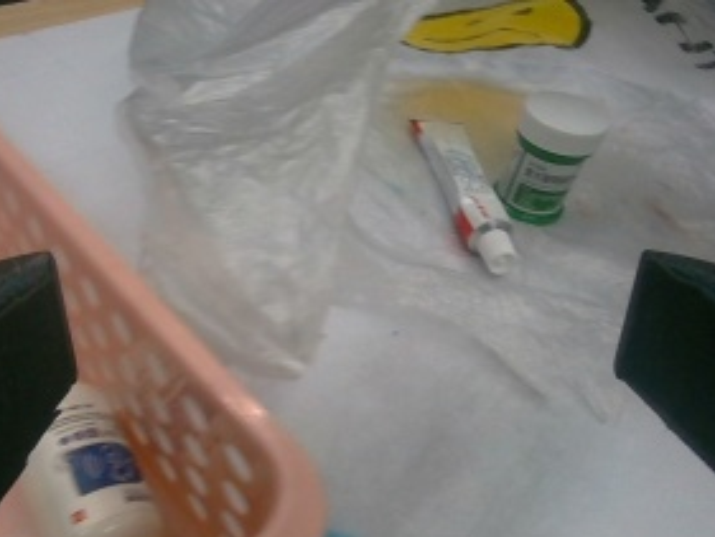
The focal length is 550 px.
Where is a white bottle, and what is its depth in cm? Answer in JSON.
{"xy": [82, 487], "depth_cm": 14.2}
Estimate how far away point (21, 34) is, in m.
0.371
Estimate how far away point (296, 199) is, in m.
0.141
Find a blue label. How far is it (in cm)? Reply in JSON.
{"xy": [103, 461], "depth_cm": 14.8}
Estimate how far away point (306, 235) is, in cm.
13.8
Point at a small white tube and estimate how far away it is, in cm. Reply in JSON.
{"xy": [482, 220], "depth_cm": 25.7}
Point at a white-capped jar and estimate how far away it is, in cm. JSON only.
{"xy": [563, 125], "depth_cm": 25.1}
